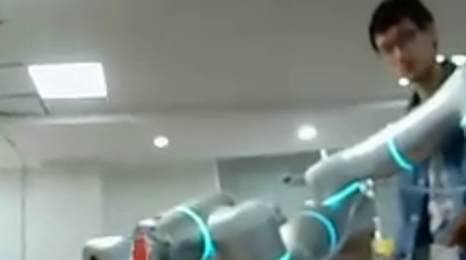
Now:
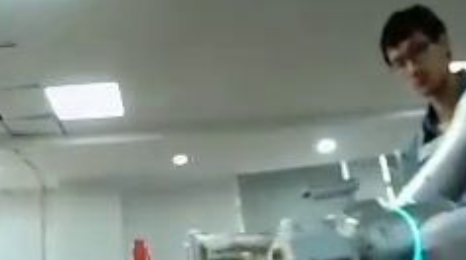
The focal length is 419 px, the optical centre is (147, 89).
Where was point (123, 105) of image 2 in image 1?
[106, 86]
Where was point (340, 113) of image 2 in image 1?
[323, 102]
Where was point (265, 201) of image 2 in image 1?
[245, 185]
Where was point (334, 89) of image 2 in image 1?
[317, 77]
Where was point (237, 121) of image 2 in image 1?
[220, 105]
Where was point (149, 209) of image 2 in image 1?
[129, 191]
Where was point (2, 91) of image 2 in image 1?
out of view
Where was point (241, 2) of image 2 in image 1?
out of view
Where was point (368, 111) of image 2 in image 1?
[350, 100]
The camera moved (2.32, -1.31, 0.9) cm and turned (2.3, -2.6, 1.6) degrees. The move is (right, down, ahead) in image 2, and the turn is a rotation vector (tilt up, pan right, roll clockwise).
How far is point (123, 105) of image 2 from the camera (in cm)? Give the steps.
Match in image 1: (106, 86)
Lens distortion: small
Without the rotation = (106, 86) rotated by (-2.3, 2.6, -1.6) degrees = (125, 104)
Shift in x = 125 - 123 = 2 px, too small to triangulate
Depth ≈ 361.8 cm
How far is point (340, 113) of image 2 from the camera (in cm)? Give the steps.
Match in image 1: (323, 102)
Lens distortion: too large to triangulate
Depth ≈ 413.7 cm
